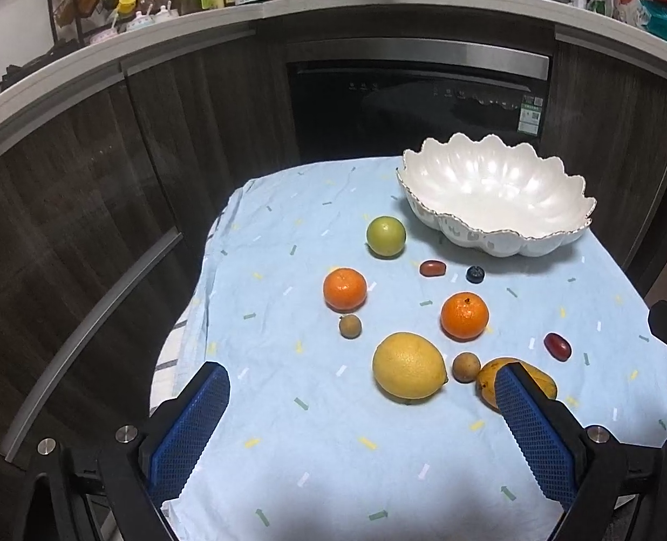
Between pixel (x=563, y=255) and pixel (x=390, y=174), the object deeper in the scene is pixel (x=390, y=174).
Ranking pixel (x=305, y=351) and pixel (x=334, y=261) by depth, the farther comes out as pixel (x=334, y=261).
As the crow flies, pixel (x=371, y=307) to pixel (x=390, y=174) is 0.294 m.
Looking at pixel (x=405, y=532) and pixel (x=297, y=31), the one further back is pixel (x=297, y=31).
